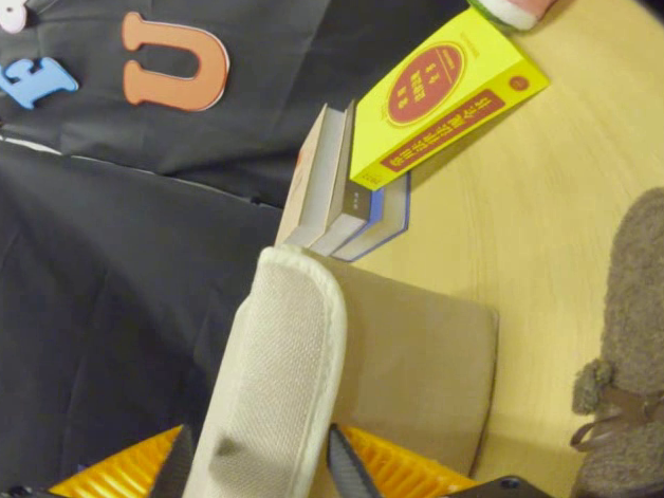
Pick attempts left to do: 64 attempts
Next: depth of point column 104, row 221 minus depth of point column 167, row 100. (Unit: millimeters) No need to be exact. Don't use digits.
one hundred eighty-two millimetres

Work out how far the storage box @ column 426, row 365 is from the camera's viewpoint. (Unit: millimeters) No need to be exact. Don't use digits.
one hundred seventy-one millimetres

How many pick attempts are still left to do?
64 attempts

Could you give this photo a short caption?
Gripper over a beige fabric bin

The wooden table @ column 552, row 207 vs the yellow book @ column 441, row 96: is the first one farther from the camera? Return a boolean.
false

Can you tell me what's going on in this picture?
A gripper with orange ribbed fingers is positioned around the edge of a beige fabric container on a light wooden surface, with books, a fuzzy brown item and colourful letters on a dark cloth nearby.

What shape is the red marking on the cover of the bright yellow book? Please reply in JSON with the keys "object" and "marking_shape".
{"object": "yellow book", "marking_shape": "oval"}

